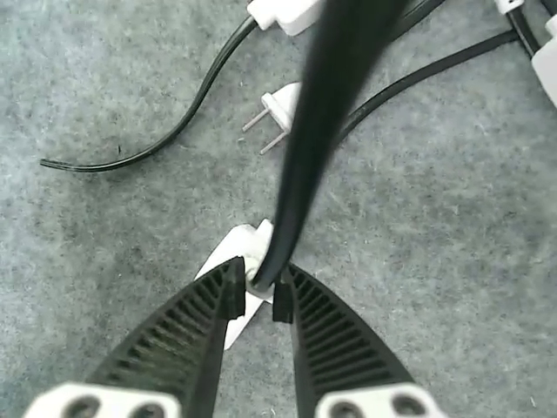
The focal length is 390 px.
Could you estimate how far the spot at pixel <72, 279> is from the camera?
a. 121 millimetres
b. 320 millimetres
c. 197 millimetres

c

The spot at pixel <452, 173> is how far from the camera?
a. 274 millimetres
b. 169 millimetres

b

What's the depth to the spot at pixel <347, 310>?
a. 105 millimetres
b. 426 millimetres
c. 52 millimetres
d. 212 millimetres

a

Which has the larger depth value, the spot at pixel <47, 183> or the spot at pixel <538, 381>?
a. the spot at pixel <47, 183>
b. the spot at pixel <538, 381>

a

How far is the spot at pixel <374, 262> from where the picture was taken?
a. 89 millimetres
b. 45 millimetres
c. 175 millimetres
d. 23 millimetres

c

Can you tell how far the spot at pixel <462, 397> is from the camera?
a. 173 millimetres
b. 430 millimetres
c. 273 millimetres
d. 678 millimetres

a

